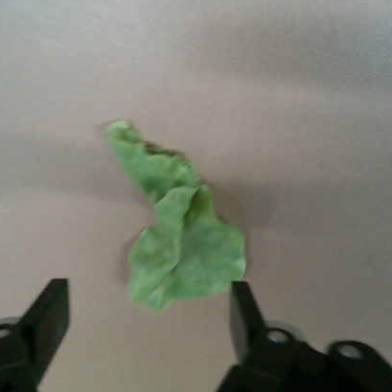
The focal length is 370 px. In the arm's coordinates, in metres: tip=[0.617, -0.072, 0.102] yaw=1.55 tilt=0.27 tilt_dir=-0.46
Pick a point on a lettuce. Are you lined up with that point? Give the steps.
Lettuce: pixel (184, 234)
Spot straight below the gripper: (171, 223)
Offset right in the picture ≈ 0.008 m
Offset up in the picture ≈ -0.016 m
Picture right, in the arm's axes = (cos(yaw), sin(yaw)) = (cos(1.55), sin(1.55)) = (0.021, 1.000)
Picture up, in the arm's axes = (-sin(yaw), cos(yaw)) = (-1.000, 0.021)
Move = offset right × picture right + offset up × picture up = 0.008 × (0.021, 1.000) + (-0.016) × (-1.000, 0.021) = (0.016, 0.008) m
New position = tip + move = (0.617, -0.072) + (0.016, 0.008) = (0.633, -0.064) m
Length of the move = √(0.016² + 0.008²) = 0.018 m
Lined up (within 0.02 m)? 0.018 < 0.02, so yes
